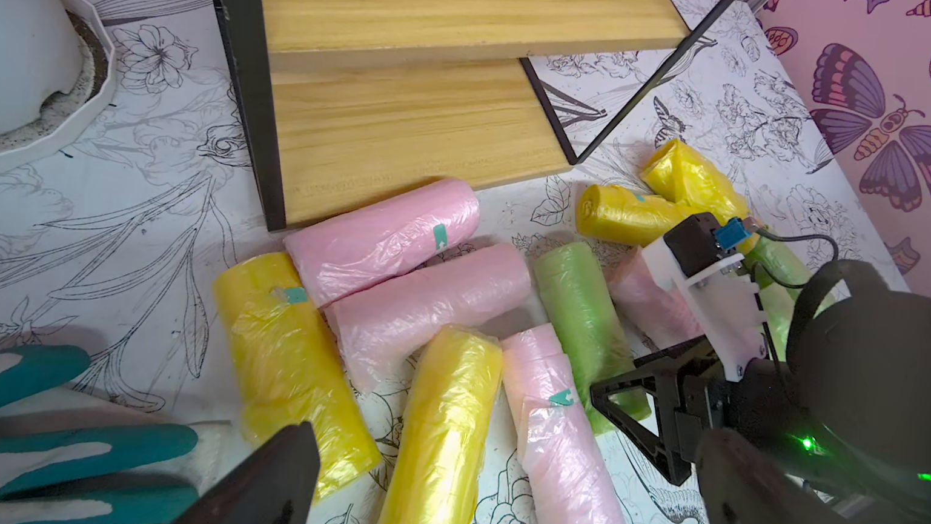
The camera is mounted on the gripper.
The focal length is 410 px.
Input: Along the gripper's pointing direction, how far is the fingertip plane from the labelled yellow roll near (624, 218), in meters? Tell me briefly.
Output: Approximately 0.284 m.
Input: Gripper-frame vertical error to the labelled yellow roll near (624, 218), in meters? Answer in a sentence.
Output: Move 0.085 m down.
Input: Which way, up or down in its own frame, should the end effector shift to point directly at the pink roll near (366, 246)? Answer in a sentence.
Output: The gripper should go down.
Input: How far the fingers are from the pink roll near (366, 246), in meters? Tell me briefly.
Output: approx 0.216 m
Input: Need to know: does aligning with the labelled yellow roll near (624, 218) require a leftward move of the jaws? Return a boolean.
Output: false
